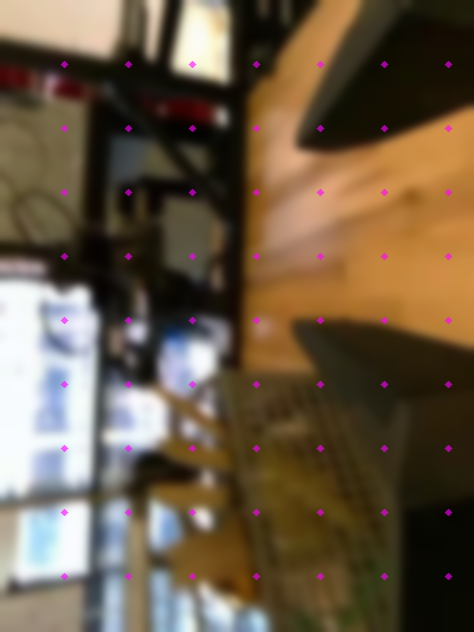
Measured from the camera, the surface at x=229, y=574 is 0.290 m away.
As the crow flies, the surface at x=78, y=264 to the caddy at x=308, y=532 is 0.421 m.
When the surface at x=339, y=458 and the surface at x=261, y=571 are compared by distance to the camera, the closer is the surface at x=261, y=571.
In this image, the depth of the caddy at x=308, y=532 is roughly 0.311 m.
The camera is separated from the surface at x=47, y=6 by 1.887 m.
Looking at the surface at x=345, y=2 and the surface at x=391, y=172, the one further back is the surface at x=345, y=2.
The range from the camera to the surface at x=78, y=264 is 0.560 m.
